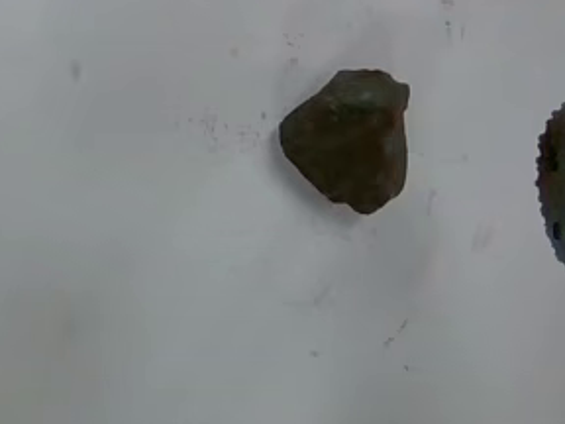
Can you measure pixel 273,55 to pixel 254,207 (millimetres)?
32mm
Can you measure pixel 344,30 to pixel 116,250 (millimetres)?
65mm
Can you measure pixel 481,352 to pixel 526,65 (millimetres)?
63mm
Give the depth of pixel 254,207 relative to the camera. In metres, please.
0.163m
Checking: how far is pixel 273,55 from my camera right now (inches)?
6.2in
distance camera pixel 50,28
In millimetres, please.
147mm
